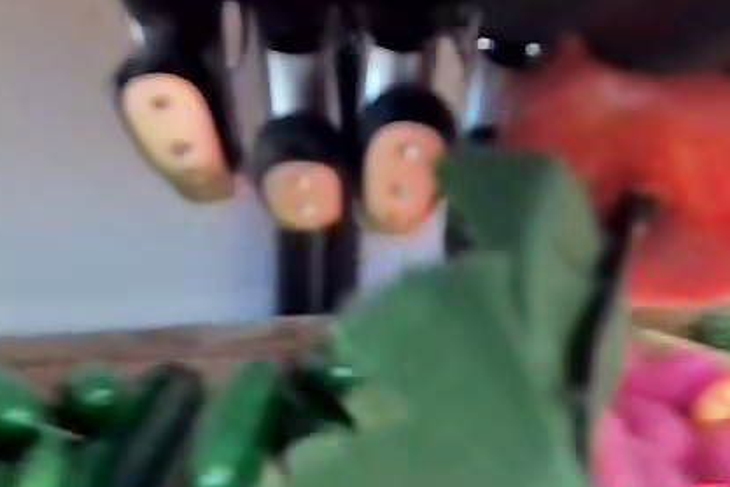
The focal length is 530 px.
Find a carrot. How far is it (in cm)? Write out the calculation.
Position in the image: (716, 177)
Edge pixels: (647, 304), (691, 75)
Span in the image = √((691 - 647)² + (304 - 75)²) = 233 px
Real span ≈ 3.7 cm
Depth = focal length × real span / span in the image = 530 × 3.7 / 233 = 8.4 cm
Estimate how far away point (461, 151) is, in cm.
8.2
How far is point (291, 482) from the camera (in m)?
0.064
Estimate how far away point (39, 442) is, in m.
0.085
